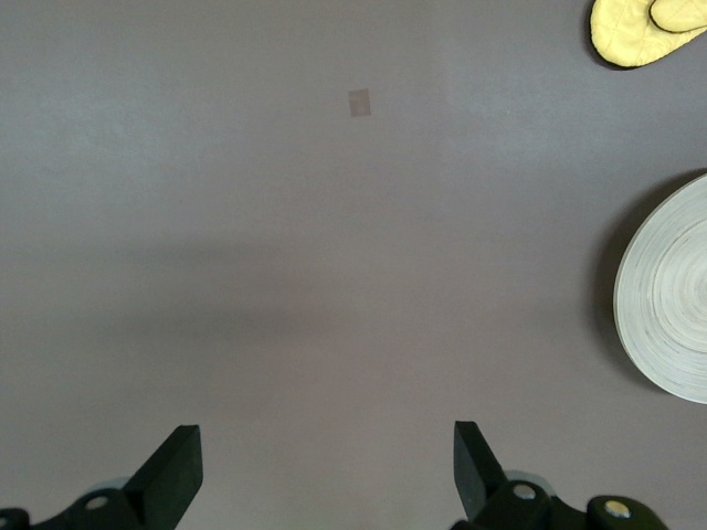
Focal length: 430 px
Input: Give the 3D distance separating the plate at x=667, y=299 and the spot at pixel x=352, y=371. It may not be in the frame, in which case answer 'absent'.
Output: 0.405 metres
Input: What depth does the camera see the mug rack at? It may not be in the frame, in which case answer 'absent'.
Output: absent
